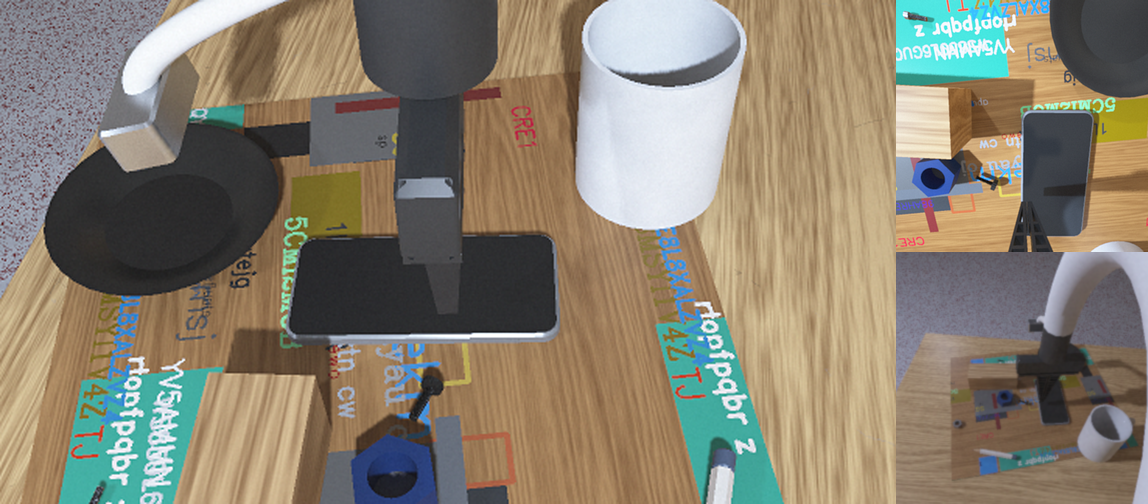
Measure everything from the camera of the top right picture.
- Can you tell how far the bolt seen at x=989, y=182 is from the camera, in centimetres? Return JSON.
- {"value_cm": 17.7}
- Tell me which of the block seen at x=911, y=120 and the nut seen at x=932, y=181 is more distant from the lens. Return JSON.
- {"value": "nut"}
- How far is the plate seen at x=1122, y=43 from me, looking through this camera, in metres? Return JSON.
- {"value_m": 0.150}
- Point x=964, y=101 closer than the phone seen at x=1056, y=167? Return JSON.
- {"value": true}
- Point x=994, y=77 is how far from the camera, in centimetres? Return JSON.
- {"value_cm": 15.9}
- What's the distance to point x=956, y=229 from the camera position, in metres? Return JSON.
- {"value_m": 0.198}
